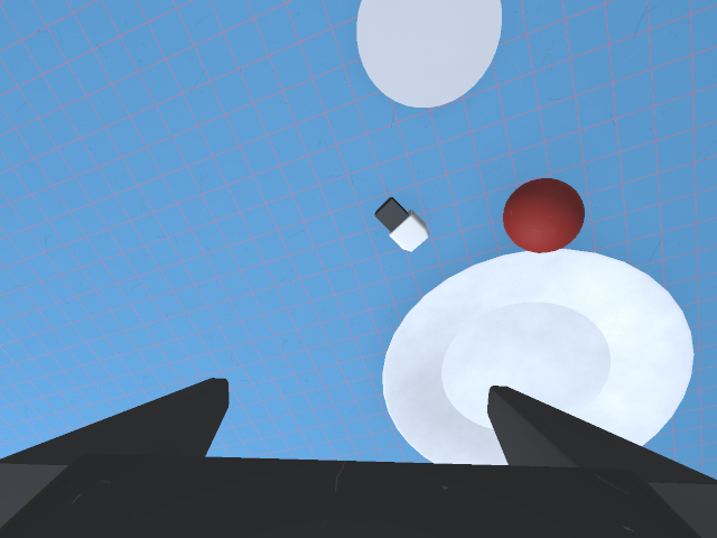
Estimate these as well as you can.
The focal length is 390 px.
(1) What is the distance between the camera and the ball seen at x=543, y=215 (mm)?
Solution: 240 millimetres
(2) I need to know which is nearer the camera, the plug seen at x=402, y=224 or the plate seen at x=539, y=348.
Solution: The plug
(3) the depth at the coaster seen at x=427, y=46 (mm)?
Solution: 245 millimetres
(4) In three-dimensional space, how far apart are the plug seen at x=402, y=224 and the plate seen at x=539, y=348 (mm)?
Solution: 161 millimetres
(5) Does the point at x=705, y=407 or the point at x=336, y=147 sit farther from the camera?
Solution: The point at x=705, y=407
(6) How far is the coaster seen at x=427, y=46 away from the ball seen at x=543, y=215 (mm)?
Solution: 127 millimetres
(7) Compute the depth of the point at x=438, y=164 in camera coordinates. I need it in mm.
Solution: 278 millimetres
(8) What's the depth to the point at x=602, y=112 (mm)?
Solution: 256 millimetres
